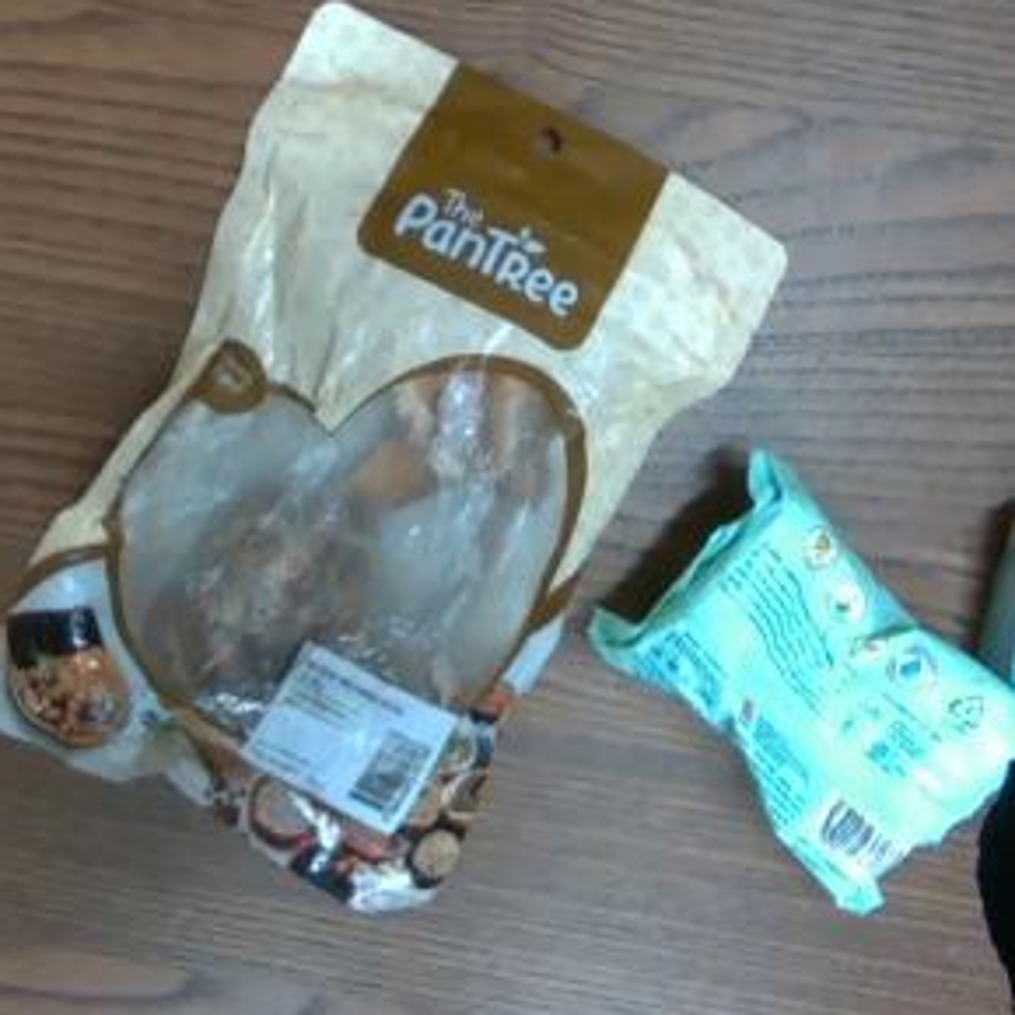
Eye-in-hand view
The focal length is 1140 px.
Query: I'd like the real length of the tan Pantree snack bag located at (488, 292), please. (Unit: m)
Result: About 0.217m
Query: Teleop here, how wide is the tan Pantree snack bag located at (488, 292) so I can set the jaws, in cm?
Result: About 12.7cm
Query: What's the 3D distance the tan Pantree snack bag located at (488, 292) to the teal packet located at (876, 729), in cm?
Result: About 16.0cm
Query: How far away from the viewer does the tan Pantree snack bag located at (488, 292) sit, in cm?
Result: About 30.5cm
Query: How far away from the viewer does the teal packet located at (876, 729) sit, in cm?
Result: About 31.0cm
